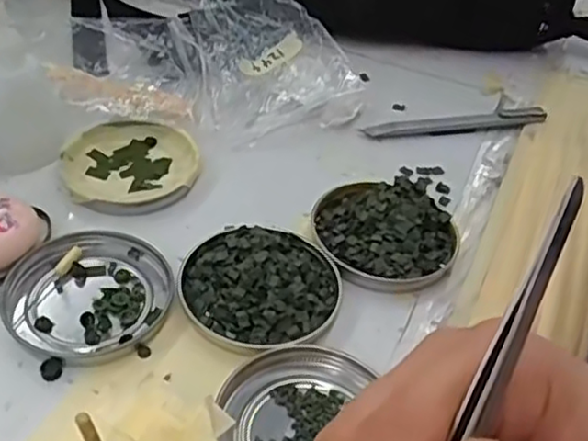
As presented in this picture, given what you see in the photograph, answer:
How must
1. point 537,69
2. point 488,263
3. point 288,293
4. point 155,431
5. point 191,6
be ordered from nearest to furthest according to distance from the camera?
point 155,431, point 288,293, point 488,263, point 191,6, point 537,69

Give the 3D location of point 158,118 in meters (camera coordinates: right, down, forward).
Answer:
(-0.086, -0.064, 0.425)

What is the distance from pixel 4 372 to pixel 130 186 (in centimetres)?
13.6

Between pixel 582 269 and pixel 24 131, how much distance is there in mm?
327

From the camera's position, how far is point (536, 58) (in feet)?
1.825

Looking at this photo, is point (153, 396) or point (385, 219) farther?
point (385, 219)

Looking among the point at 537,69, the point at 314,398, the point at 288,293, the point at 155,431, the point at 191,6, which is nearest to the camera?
the point at 155,431

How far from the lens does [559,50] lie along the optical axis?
56.8 centimetres

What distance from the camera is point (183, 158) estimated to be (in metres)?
0.412

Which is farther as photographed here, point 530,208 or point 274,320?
point 530,208

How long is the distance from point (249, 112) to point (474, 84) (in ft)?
0.616

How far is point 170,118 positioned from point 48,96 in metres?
0.078

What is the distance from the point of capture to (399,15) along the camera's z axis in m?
0.616

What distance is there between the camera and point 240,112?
439 millimetres

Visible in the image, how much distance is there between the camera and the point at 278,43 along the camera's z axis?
18.52 inches

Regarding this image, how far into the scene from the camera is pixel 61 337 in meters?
0.308

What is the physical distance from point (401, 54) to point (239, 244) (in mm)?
270

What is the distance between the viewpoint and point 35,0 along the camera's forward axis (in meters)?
0.544

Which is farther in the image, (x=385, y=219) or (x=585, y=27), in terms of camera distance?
(x=585, y=27)

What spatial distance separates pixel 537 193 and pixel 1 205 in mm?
304

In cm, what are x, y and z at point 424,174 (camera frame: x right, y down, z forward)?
(8.1, -2.9, 42.9)

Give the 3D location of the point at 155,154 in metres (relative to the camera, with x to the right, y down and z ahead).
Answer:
(-0.086, -0.041, 0.417)

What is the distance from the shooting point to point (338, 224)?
1.235 feet
